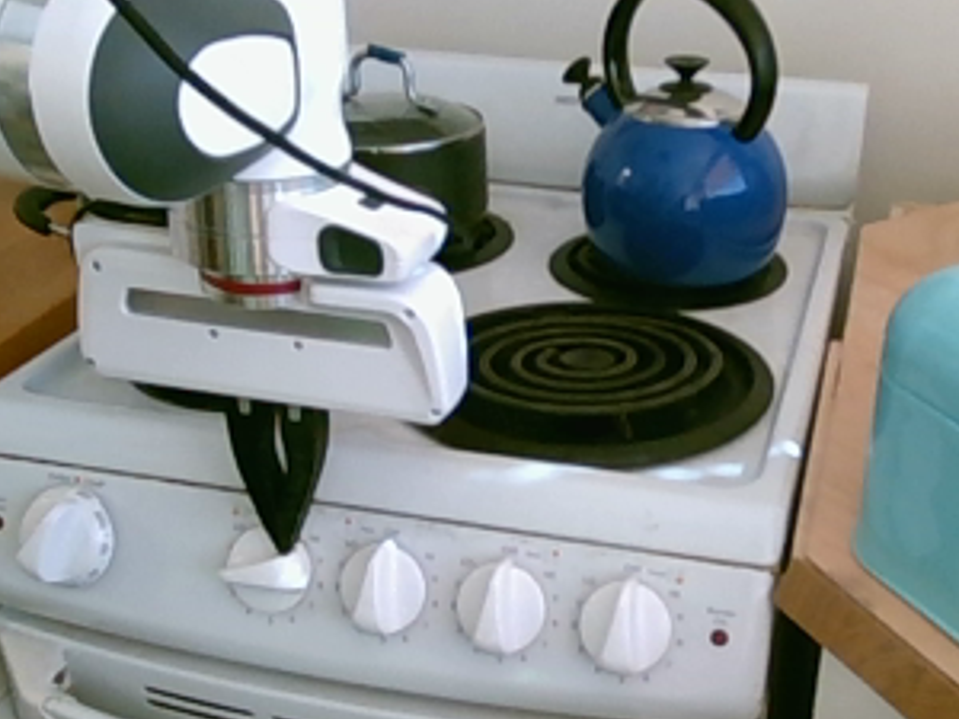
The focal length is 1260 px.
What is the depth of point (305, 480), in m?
0.667
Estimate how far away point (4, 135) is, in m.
0.475
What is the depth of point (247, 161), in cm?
50.5
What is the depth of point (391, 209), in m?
0.595
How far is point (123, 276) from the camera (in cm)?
62.2
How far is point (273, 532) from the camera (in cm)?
68.4
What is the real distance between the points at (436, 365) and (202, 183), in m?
0.150
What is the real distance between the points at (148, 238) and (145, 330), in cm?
4.7
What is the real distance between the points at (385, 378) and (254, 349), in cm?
6.9
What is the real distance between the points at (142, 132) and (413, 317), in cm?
16.4
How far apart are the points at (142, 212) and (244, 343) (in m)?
0.080
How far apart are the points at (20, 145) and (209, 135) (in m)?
0.070
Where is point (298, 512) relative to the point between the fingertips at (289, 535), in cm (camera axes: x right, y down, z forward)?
1.1, -1.4, -2.2
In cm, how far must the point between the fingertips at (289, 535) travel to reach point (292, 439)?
7.0
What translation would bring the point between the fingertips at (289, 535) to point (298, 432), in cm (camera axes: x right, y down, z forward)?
1.6, -5.7, -4.5
